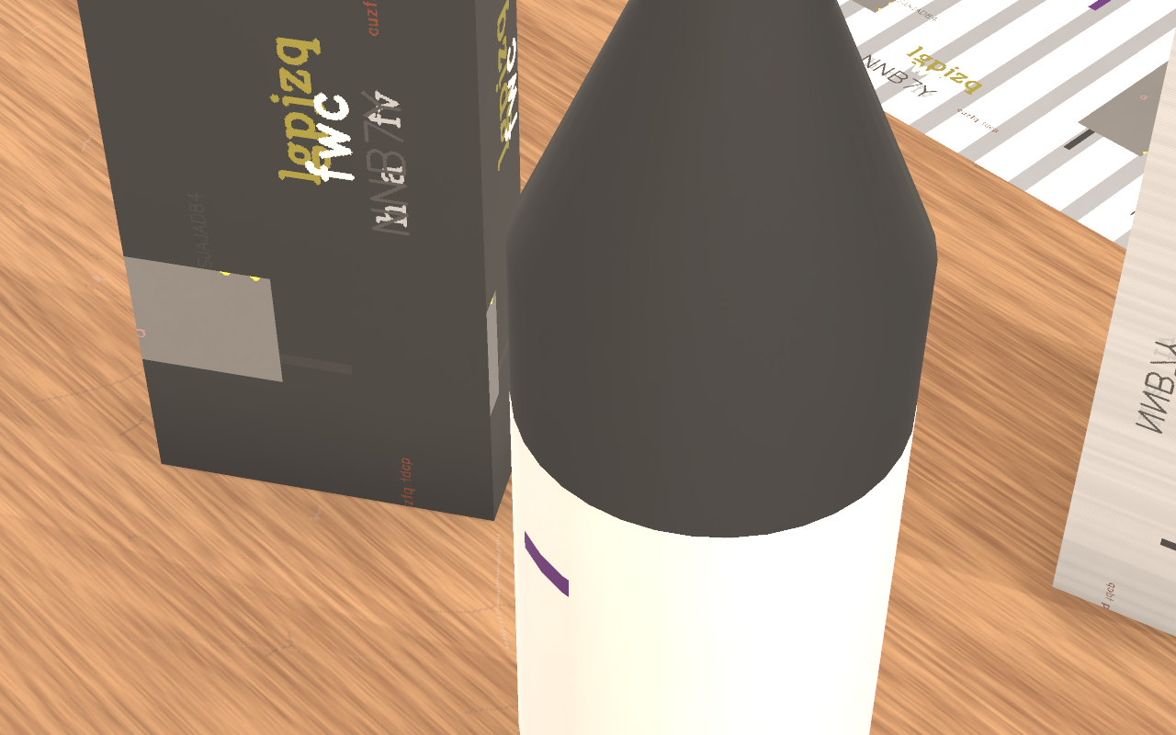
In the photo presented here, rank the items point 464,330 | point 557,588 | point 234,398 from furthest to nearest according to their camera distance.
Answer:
point 234,398 → point 464,330 → point 557,588

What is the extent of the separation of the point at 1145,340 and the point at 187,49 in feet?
0.755

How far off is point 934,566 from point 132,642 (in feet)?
0.684

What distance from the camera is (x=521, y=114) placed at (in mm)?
730

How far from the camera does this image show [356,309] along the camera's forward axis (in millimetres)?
554

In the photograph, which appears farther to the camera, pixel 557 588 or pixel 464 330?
pixel 464 330

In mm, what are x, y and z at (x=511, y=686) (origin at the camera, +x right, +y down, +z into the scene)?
(-19, 80, 556)

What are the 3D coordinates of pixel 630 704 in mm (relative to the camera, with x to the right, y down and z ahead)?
(8, 64, 427)

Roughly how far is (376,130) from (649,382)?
0.550 feet

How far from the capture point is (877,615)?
1.424ft

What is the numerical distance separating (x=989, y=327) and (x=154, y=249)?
0.247 metres

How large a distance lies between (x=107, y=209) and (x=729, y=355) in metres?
0.375

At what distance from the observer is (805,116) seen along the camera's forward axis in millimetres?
353

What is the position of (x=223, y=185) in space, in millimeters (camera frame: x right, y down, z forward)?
(-88, -44, 536)

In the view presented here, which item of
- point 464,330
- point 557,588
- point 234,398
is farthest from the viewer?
point 234,398

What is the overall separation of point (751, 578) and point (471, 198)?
0.156m

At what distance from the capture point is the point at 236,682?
557 millimetres

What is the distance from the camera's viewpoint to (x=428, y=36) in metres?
0.492

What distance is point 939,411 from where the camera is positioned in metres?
0.629

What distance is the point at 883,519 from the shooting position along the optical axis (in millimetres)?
410

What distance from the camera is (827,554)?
40.1 cm

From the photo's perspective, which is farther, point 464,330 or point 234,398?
point 234,398
